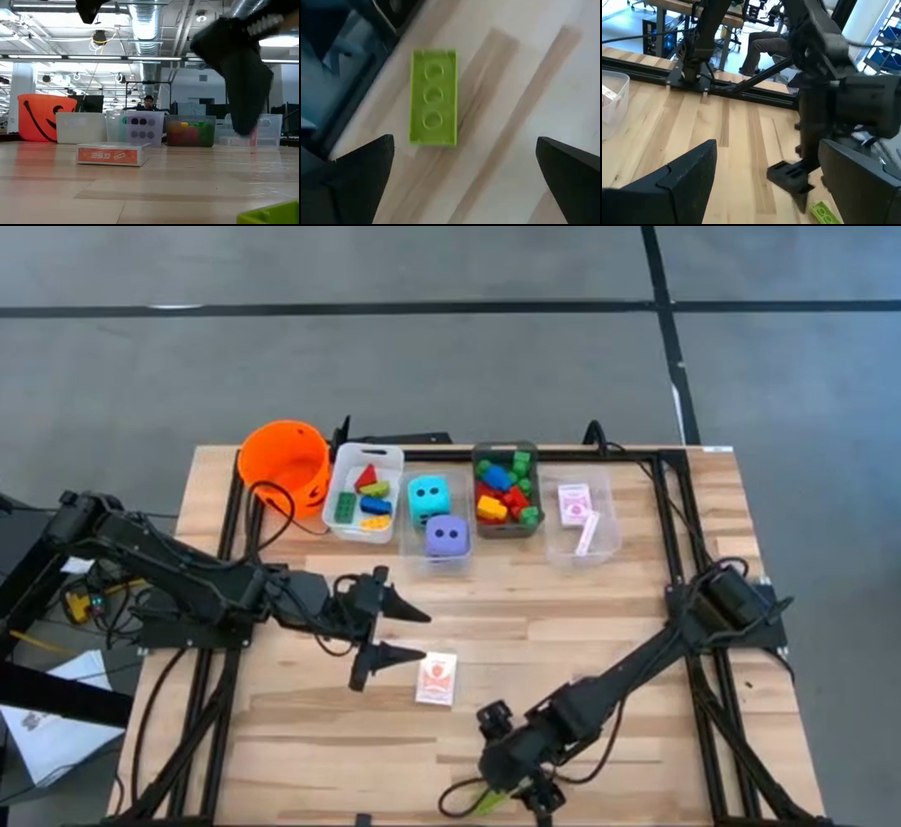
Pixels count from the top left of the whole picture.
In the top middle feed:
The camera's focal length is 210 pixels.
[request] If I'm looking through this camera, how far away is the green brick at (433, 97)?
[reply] About 0.14 m
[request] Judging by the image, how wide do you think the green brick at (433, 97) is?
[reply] About 0.03 m
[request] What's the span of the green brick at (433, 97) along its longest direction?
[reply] About 0.06 m
